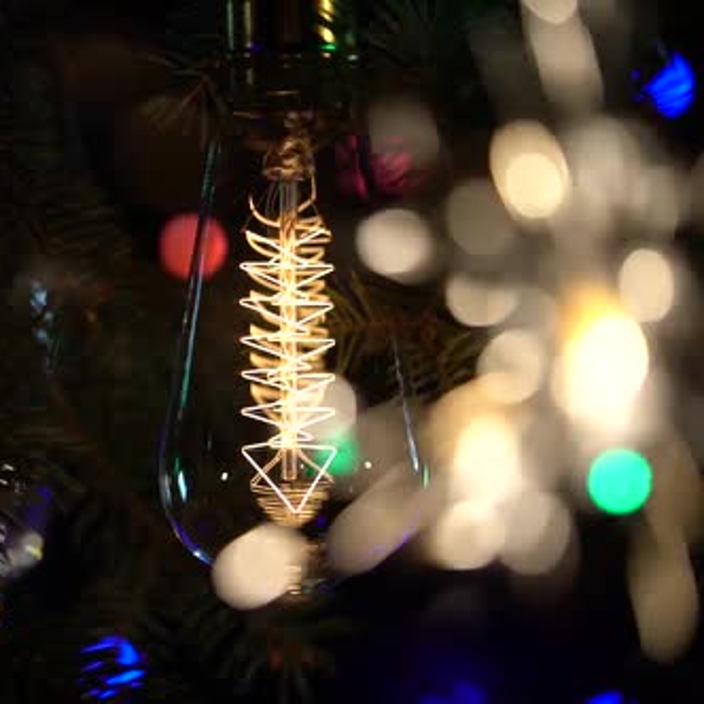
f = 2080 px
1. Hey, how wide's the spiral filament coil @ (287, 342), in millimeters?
22 millimeters
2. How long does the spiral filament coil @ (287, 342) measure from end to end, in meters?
0.091 meters
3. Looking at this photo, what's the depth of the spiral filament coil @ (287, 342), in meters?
0.507 meters
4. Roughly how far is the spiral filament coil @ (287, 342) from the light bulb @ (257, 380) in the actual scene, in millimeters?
18 millimeters
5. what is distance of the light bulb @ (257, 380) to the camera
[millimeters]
494 millimeters
